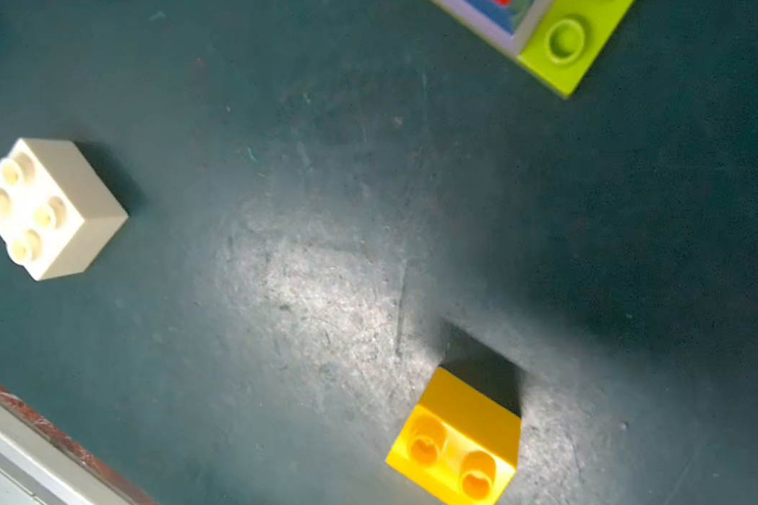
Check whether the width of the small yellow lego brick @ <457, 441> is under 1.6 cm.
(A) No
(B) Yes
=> A
